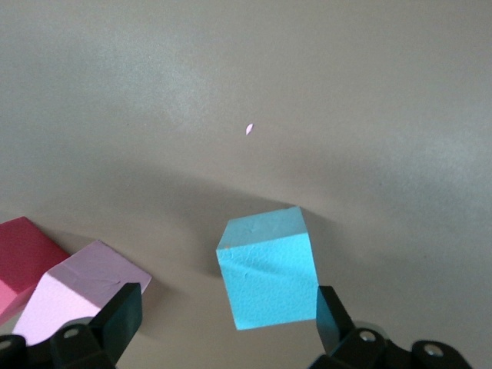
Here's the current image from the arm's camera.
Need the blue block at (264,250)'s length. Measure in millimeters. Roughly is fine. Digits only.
81
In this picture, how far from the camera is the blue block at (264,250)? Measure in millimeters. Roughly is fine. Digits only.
186
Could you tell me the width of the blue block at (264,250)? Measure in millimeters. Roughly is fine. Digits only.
57
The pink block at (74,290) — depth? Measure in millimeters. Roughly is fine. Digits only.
206
